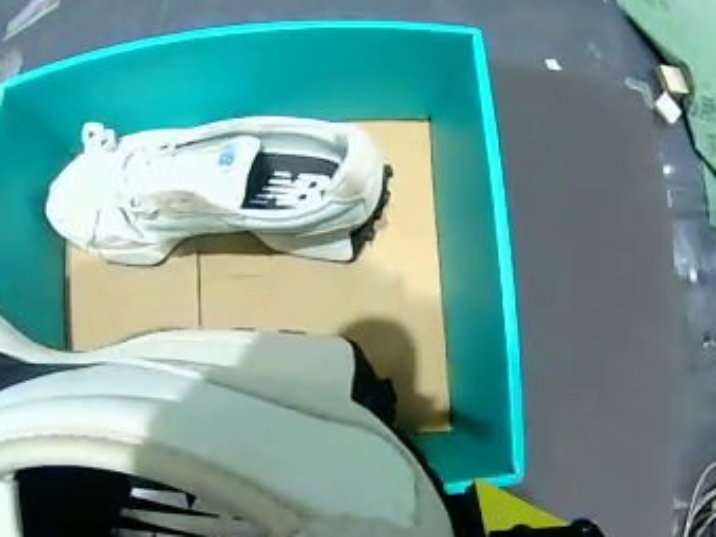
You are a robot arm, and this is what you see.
camera to the spot at (x=630, y=320) distance pls
Answer:
approx. 399 millimetres
which is nearer, the spot at (x=704, y=383) or the spot at (x=643, y=497)
Answer:
the spot at (x=643, y=497)
What's the distance to the spot at (x=315, y=246) from the camera position?
Answer:
approx. 358 millimetres
Need depth of the spot at (x=159, y=288) from the camera.
Answer:
approx. 369 millimetres
Which is nearer in depth, the spot at (x=712, y=345) or the spot at (x=199, y=172)?
Answer:
the spot at (x=199, y=172)
How long would a straight line from the spot at (x=712, y=345) to the spot at (x=643, y=497) be?
Answer:
approx. 1294 millimetres
Compute the norm of the vector from the spot at (x=630, y=320) to the spot at (x=704, y=383).
Answer:
approx. 1295 millimetres
